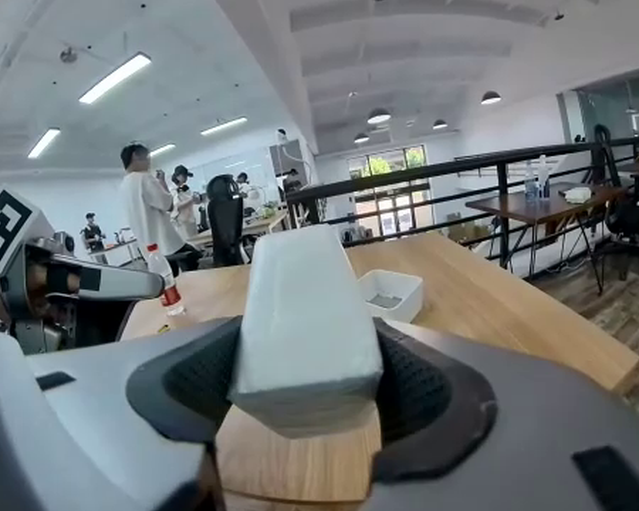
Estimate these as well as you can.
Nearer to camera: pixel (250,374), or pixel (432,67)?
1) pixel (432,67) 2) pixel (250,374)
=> 2
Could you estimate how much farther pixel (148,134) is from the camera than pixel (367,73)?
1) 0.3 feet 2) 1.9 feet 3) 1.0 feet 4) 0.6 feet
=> 2
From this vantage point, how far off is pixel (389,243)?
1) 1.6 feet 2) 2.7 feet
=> 2
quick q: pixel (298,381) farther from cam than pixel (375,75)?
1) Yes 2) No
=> 2
